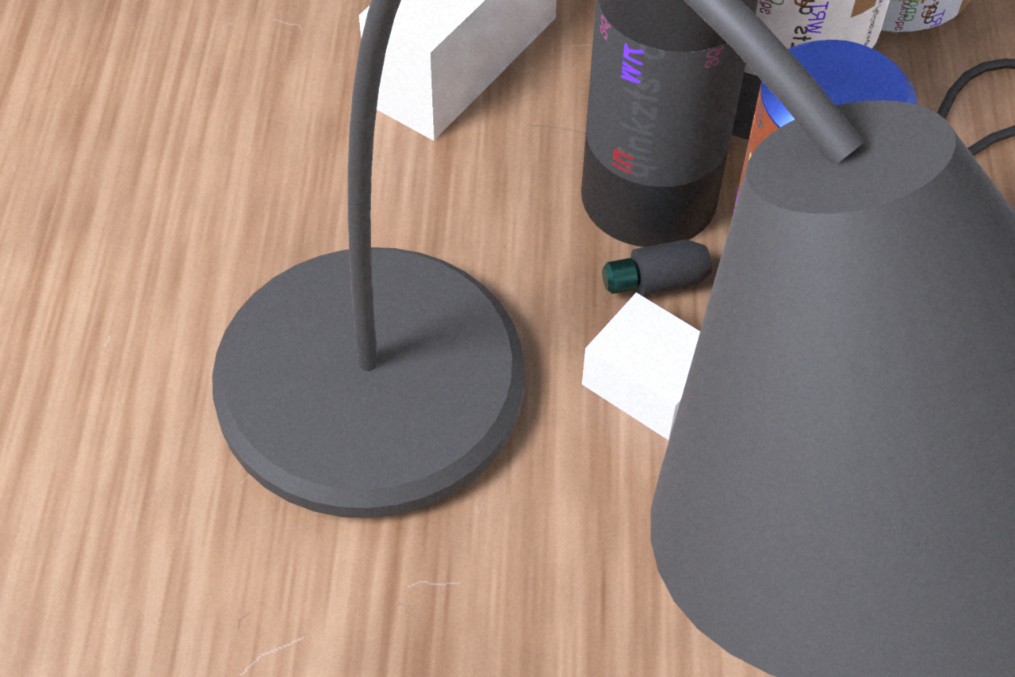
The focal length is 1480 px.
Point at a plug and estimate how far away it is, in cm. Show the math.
Location: (659, 269)
Edges: (602, 279), (711, 259)
Apparent size = √((711 - 602)² + (279 - 259)²) = 111 px
Actual size ≈ 4.6 cm
Depth = focal length × actual size / apparent size = 1480 × 4.6 / 111 = 61.3 cm
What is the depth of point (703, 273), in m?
0.609
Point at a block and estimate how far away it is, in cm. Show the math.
Location: (642, 363)
Edges: (618, 407), (675, 317)
Apparent size = √((675 - 618)² + (407 - 317)²) = 107 px
Actual size ≈ 4.2 cm
Depth = focal length × actual size / apparent size = 1480 × 4.2 / 107 = 58.1 cm
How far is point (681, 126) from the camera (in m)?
0.570
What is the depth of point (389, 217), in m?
0.640
